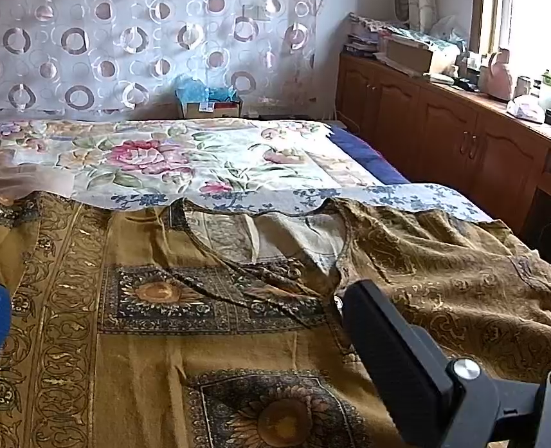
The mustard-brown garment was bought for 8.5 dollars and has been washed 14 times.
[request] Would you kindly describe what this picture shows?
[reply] A mustard-brown patterned garment is spread out in front of a dark gripper, with a floral bedspread behind it, wooden cabinets along the right side and a circle-patterned curtain at the back.
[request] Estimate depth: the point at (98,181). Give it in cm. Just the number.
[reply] 100.1
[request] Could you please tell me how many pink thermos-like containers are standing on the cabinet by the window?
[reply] There is one pink thermos-like container on the cabinet.
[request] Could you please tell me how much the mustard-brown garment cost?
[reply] 8.5 dollars
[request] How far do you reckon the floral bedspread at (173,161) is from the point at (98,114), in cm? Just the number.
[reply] 104.1
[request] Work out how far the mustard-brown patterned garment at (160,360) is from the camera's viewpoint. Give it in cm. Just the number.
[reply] 24.6
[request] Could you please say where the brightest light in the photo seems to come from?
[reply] The brightest light comes from the window at the upper right.
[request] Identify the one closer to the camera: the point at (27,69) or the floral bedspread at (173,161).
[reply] floral bedspread at (173,161)
